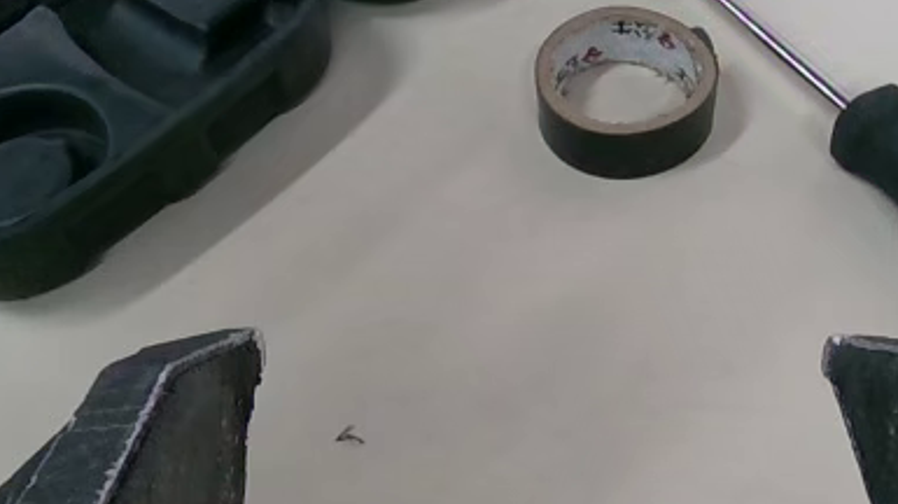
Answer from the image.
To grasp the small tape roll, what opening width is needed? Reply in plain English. Measured across, the small tape roll comes to 46 mm.
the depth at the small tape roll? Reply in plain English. The small tape roll appears at a camera distance of 255 mm.
